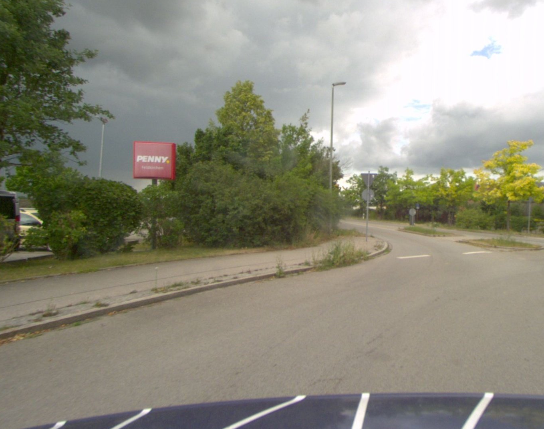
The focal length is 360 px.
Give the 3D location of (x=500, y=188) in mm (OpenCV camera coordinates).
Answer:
(17888, -2027, 25170)

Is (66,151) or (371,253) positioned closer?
(66,151)

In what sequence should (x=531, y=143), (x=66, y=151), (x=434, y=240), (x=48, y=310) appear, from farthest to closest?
1. (x=531, y=143)
2. (x=434, y=240)
3. (x=66, y=151)
4. (x=48, y=310)

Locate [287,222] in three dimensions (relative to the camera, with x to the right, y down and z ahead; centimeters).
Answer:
(71, 27, 1386)

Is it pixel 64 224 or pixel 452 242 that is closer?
pixel 64 224

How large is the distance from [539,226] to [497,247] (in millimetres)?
18068

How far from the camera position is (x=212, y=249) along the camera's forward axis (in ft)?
42.8

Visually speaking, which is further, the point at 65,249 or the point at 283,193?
the point at 283,193

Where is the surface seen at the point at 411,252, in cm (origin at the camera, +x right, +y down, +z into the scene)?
(607, 167, 1487)

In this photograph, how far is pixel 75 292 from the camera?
779 cm

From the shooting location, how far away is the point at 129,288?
8015 mm

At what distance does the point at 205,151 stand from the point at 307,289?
11621 mm

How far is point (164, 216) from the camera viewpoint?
48.5 feet

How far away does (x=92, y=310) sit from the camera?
21.7 feet

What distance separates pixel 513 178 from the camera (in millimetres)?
23399

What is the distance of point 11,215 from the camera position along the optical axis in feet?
42.5

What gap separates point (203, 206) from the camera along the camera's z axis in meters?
13.1

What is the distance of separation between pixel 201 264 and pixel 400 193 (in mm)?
36281

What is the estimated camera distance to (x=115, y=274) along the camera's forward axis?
371 inches

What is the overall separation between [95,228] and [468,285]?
10.8 m

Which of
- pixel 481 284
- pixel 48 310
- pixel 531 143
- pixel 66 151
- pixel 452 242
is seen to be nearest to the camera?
pixel 48 310

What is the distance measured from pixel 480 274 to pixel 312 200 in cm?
864

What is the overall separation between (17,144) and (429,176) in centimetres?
3964
